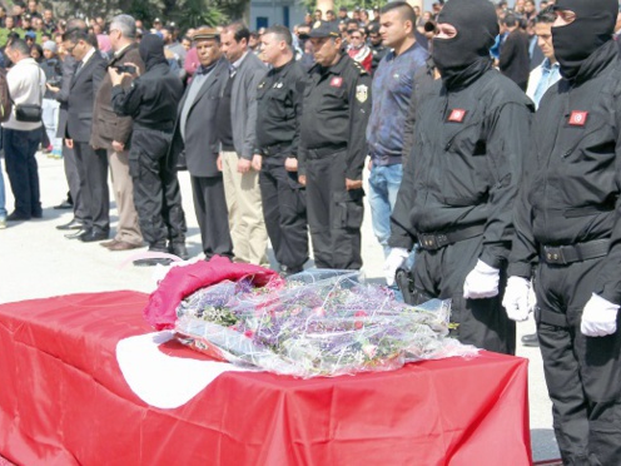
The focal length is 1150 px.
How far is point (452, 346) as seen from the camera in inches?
160

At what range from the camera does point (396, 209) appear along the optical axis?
17.1ft

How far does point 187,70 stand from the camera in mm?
16652

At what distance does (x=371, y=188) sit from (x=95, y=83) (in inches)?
160

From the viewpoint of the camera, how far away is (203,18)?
1635 inches

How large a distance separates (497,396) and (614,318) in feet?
1.66

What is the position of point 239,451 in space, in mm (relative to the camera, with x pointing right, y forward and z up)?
(-232, 3777, -715)

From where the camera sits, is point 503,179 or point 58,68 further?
point 58,68

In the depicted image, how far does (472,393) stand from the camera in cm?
392

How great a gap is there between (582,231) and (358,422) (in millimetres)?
1174

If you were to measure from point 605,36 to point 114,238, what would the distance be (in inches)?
309

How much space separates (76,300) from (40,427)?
0.65 m

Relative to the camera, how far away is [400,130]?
798 cm

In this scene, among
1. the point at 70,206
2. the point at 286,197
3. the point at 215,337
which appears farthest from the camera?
the point at 70,206

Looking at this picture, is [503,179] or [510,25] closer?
[503,179]

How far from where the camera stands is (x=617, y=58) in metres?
4.39

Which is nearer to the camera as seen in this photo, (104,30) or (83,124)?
(83,124)

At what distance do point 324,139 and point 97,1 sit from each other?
114ft

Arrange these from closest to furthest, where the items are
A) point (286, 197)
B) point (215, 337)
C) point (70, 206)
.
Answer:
point (215, 337)
point (286, 197)
point (70, 206)

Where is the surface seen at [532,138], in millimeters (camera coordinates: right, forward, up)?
(872, 4542, 371)

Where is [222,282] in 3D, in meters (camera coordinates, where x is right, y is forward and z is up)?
(-0.34, 4.48, -0.19)

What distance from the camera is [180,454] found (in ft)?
13.2

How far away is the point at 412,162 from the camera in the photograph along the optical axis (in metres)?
5.16
